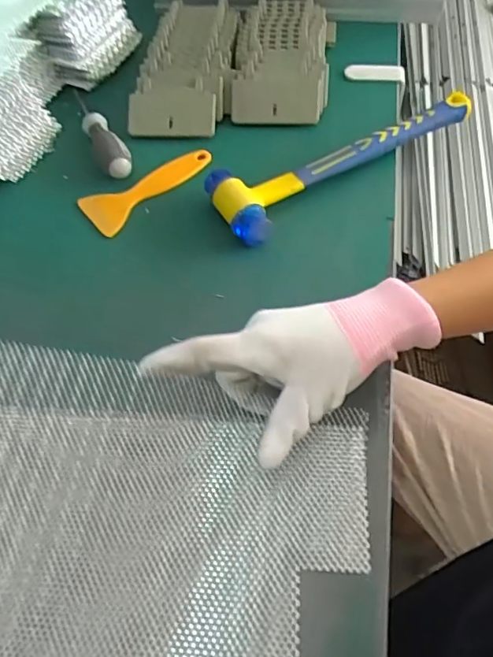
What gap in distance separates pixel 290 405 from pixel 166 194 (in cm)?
25.5

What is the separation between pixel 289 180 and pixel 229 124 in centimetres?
11.6

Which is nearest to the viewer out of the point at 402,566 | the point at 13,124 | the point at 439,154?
the point at 13,124

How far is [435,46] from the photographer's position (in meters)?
0.728

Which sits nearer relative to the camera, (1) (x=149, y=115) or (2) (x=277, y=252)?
(2) (x=277, y=252)

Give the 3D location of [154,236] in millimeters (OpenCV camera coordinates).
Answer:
(-78, -78, 445)

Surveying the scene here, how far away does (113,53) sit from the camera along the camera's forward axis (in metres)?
0.558

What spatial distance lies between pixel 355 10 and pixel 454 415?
0.467m

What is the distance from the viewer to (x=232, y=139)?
20.28 inches

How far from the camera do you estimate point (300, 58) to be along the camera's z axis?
19.79 inches

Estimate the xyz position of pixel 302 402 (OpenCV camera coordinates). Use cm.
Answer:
(3.2, 4.2, 29.6)

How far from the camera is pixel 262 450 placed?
0.300 meters

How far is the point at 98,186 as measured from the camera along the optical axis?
47.8 centimetres

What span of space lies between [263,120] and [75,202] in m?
0.198

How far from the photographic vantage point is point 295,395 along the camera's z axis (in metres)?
0.298

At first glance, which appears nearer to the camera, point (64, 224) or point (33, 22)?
point (64, 224)

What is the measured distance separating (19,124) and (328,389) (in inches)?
15.49

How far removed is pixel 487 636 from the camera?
1.365ft

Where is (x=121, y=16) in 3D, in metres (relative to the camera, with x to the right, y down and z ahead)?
(-0.135, -0.336, 0.563)

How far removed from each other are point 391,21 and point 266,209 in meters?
0.343

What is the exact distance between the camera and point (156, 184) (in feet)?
1.557

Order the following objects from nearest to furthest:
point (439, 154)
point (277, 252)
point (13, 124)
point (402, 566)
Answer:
point (277, 252)
point (13, 124)
point (439, 154)
point (402, 566)

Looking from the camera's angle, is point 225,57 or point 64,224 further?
point 225,57
